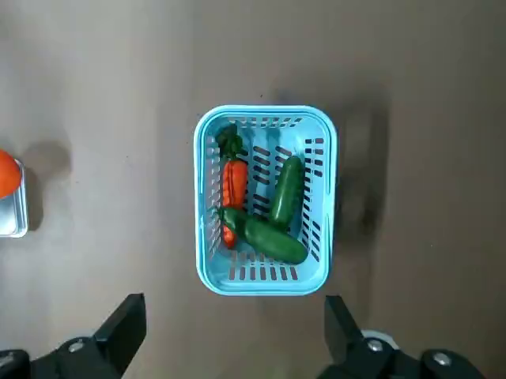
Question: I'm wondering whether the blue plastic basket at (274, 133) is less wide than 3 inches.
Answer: no

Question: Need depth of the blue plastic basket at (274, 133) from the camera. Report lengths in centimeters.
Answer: The camera is 57.0 centimeters from the blue plastic basket at (274, 133).

